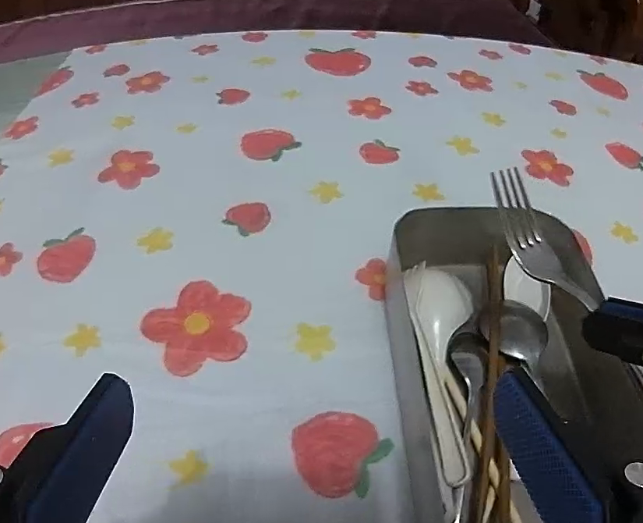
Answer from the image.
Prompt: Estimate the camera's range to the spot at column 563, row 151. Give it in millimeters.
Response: ~435 mm

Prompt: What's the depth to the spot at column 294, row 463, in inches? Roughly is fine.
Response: ~9 in

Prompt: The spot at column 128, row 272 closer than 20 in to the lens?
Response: yes

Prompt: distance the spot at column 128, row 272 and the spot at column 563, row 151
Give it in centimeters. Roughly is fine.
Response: ~42 cm

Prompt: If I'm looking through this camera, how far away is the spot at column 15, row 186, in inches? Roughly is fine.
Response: ~15 in

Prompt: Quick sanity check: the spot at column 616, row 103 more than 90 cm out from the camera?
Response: no

